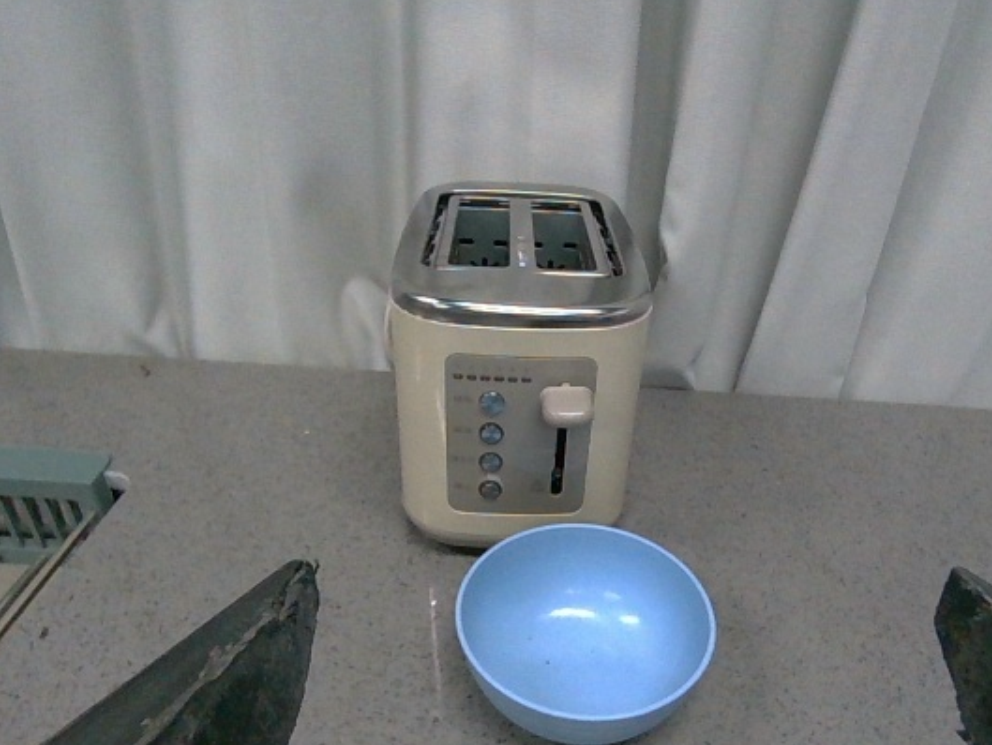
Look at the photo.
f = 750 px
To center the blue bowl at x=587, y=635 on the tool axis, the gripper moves 12 mm to the right and 251 mm down.
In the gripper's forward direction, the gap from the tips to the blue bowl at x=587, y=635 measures 253 mm.
